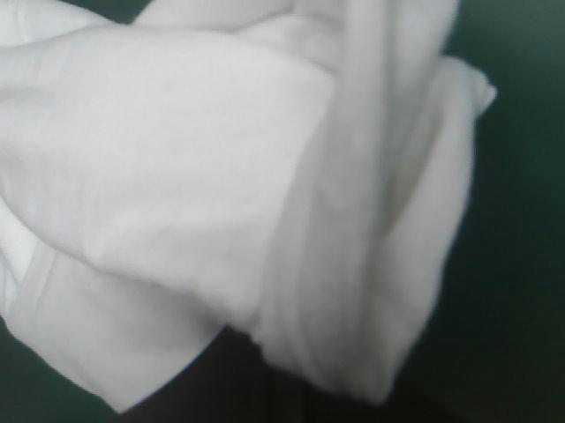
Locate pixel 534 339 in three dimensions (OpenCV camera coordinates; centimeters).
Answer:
(5.6, 3.3, 9.7)

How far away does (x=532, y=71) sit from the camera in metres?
0.09

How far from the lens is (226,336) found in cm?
8.6

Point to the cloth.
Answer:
(222, 176)

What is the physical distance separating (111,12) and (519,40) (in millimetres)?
132

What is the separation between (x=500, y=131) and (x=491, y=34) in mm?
20

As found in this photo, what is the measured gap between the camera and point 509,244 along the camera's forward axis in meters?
0.10

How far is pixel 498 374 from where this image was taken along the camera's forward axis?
0.336 feet

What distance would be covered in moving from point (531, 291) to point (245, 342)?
63mm

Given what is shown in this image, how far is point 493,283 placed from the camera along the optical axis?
100 mm

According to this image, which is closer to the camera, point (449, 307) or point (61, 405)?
point (449, 307)

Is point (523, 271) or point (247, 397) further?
point (523, 271)

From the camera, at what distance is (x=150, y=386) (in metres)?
0.14

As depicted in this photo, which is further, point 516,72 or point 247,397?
point 516,72

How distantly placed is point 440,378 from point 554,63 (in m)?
0.08

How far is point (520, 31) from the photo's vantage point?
88 mm

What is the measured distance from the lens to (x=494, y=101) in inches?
3.65

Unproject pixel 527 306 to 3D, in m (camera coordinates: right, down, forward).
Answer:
(0.054, 0.025, 0.097)
